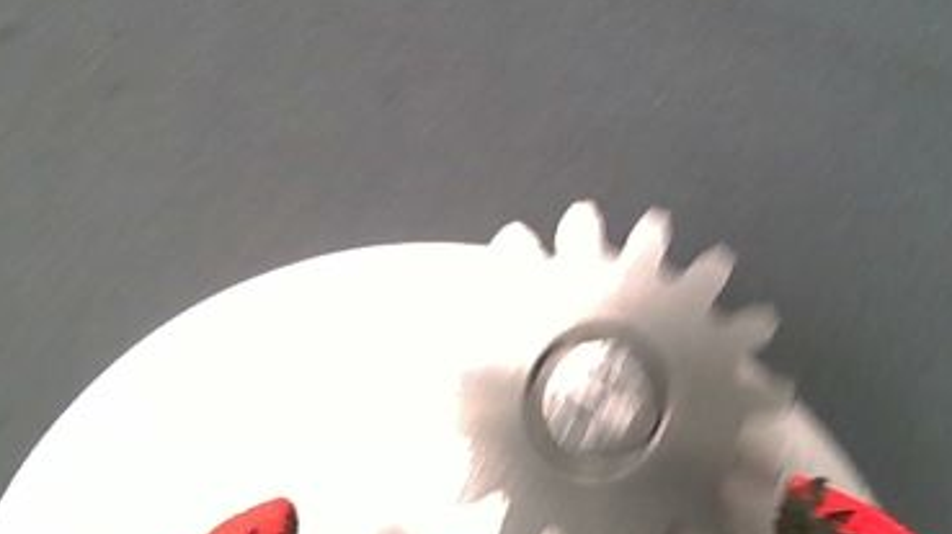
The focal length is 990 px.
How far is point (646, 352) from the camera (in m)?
0.127
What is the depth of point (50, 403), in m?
0.147
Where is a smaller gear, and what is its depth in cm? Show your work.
Position in the image: (610, 408)
Endpoints: (476, 373), (745, 425)
Span in pixels = √((745 - 476)² + (425 - 373)²) = 274 px
Physical span ≈ 3.5 cm
Distance from the camera = focal length × physical span / span in pixels = 990 × 3.5 / 274 = 12.6 cm
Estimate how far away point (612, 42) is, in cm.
14.7
